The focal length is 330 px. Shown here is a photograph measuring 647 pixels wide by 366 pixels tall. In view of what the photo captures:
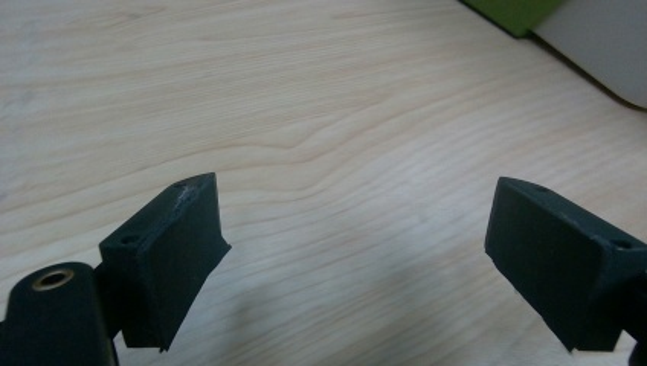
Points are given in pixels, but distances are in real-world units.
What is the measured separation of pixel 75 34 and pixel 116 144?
0.11 metres

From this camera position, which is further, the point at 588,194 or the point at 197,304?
the point at 588,194

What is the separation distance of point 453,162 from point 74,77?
210mm

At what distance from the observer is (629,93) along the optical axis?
179 mm

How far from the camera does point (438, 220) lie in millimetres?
135

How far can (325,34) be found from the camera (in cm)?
21.8

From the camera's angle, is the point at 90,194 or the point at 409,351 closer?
the point at 409,351

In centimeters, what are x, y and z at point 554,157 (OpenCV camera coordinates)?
(11.1, -1.2, 15.8)

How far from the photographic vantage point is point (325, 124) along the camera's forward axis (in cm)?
16.7

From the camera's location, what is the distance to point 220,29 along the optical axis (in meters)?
0.22

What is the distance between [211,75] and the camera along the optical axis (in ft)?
0.62

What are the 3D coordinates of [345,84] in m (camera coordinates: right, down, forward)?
(0.012, -0.056, 0.187)

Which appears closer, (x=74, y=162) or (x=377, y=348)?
(x=377, y=348)

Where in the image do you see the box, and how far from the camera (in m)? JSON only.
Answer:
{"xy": [603, 41], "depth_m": 0.182}

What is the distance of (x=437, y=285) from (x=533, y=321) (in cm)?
3.3

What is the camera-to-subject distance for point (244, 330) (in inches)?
4.25

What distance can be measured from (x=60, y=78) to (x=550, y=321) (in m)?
0.24

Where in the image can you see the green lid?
[516,9]

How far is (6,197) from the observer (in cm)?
13.6
